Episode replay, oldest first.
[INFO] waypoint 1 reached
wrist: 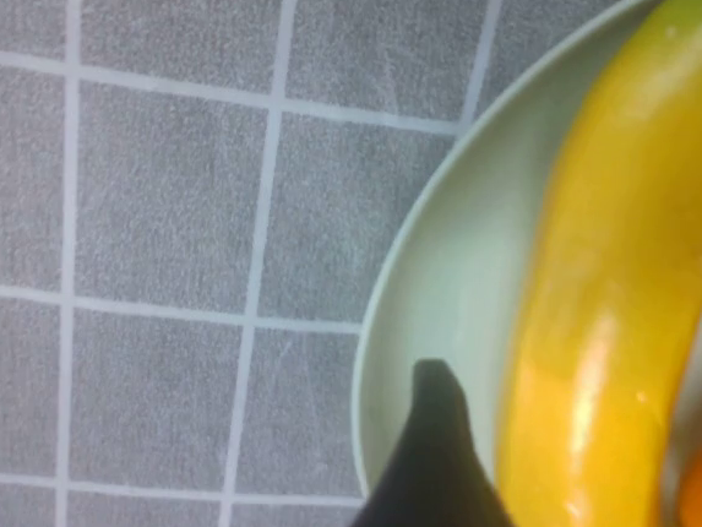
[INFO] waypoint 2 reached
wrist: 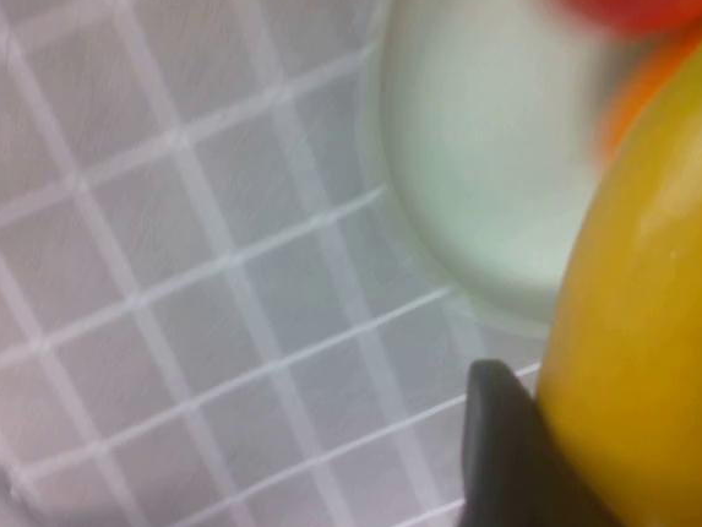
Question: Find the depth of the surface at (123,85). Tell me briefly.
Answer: Somewhere near 287 mm.

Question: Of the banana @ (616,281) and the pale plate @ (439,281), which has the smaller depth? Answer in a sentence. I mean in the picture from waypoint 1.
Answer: The banana is nearer the lens.

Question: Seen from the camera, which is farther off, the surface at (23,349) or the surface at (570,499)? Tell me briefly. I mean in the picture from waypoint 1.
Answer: The surface at (23,349), I'd say.

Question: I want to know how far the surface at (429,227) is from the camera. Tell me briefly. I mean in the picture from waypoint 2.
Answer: 316 mm.

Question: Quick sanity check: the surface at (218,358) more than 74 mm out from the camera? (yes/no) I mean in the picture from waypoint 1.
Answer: Yes.

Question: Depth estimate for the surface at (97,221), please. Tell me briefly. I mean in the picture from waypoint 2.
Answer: About 300 mm.

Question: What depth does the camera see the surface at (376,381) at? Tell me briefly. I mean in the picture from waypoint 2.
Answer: About 340 mm from the camera.

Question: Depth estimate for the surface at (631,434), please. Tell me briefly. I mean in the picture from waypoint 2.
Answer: Maybe 78 mm.

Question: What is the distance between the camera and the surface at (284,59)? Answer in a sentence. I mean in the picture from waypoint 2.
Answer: Its depth is about 291 mm.

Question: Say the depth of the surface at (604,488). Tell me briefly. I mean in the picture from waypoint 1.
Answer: Close to 152 mm.

